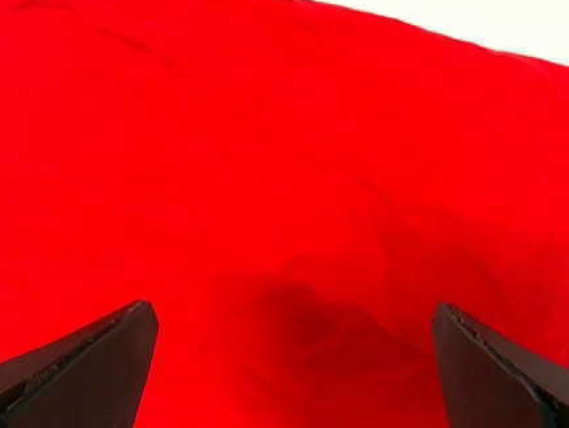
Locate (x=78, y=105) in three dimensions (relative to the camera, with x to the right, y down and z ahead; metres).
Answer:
(-0.096, -0.050, 0.252)

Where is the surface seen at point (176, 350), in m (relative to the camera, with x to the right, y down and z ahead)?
(-0.053, 0.067, 0.253)

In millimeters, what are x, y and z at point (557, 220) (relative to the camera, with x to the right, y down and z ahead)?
(114, 3, 209)

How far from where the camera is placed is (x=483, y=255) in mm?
218

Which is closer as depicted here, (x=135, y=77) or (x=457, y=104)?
(x=457, y=104)

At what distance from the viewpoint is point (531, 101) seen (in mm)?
208

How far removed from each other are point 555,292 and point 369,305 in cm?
8.0

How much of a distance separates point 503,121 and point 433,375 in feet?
0.377

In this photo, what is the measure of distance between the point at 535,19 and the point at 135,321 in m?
0.189

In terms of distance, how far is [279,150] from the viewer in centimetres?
23.3

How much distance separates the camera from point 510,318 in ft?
0.715

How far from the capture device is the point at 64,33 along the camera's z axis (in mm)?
251

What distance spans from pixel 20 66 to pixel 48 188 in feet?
0.191

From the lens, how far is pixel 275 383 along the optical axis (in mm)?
244

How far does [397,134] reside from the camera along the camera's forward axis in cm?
22.1

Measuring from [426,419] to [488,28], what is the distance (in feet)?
0.566

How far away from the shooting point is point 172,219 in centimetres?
24.7

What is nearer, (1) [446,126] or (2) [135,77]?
(1) [446,126]

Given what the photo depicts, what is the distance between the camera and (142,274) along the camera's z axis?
0.832 ft

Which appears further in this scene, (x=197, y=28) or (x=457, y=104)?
(x=197, y=28)

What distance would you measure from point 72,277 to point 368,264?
0.485ft
